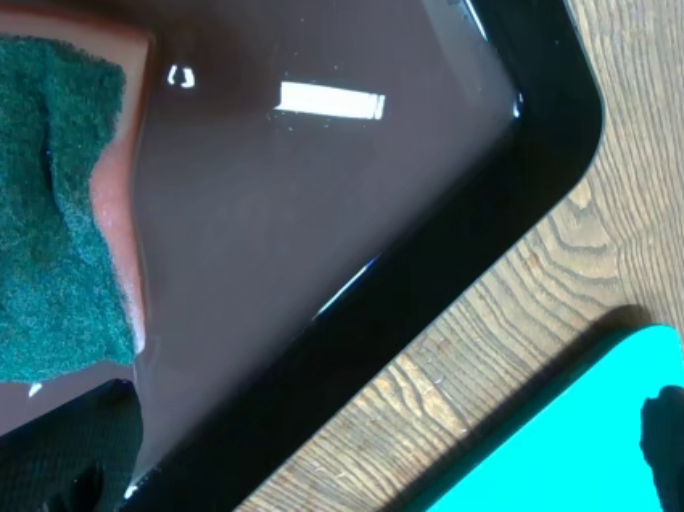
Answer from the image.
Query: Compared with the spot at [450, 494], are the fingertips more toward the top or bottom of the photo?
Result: The fingertips are closer to the top edge than the spot at [450, 494].
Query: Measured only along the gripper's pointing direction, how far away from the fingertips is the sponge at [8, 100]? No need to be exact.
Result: 4 cm.
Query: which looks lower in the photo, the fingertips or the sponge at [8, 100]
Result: The fingertips are lower in the photo.
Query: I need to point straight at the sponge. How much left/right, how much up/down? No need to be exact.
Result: Needs 8 cm to the left and 5 cm up to point at the sponge.
